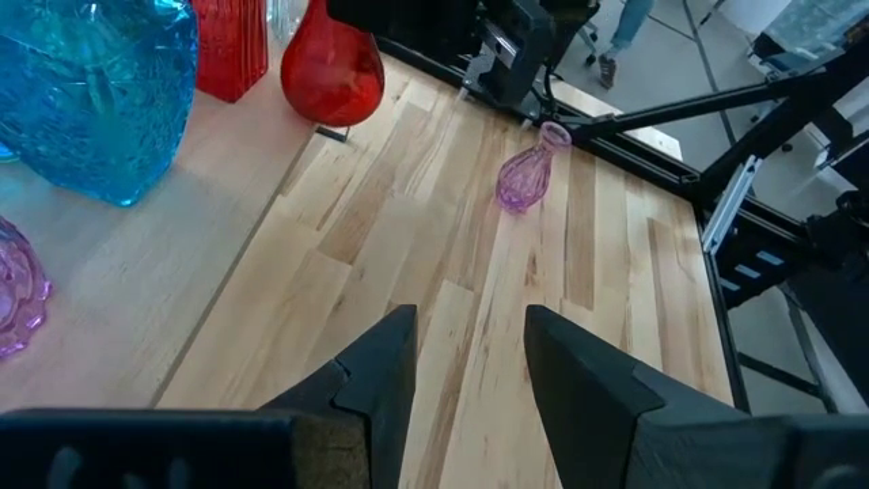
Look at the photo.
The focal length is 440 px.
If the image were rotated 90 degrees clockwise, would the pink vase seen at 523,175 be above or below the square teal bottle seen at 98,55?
Below
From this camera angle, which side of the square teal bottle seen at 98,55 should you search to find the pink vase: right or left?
Right
